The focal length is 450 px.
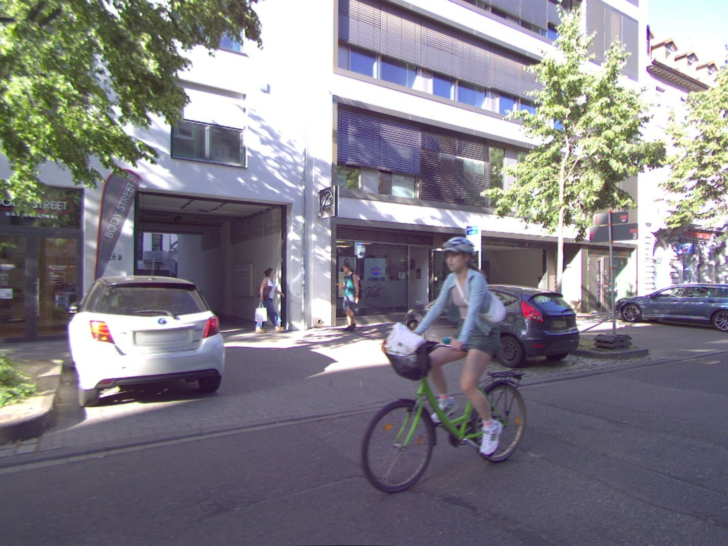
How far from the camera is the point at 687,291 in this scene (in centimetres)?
1514

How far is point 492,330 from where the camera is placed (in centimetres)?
372

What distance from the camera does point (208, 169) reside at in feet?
37.9

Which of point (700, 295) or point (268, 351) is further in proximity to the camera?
point (700, 295)

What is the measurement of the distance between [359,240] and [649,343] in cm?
1007

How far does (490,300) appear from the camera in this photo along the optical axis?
11.7ft

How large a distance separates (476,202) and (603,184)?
556 centimetres

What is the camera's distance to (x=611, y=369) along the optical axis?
806 cm

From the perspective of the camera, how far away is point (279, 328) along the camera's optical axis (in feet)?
39.6

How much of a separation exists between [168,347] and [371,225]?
9.93m

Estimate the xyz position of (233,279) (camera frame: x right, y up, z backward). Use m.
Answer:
(-5.31, -0.25, -17.91)

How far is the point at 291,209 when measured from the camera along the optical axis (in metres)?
12.9

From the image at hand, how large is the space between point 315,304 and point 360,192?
3623 millimetres

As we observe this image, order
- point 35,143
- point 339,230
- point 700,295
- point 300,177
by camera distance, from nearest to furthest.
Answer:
point 35,143 → point 300,177 → point 339,230 → point 700,295

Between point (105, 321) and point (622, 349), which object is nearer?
point (105, 321)

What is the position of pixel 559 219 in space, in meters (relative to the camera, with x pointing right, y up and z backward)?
(5.26, 1.40, -12.30)

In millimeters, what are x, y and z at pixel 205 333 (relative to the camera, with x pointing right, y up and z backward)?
(-2033, -745, -5651)

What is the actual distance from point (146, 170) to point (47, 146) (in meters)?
3.93

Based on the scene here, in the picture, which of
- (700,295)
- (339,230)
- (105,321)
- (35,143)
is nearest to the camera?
(105,321)

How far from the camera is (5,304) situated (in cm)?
1321

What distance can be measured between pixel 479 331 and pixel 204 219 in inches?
671

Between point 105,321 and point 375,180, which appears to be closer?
point 105,321

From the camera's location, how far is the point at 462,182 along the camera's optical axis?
17.1 meters
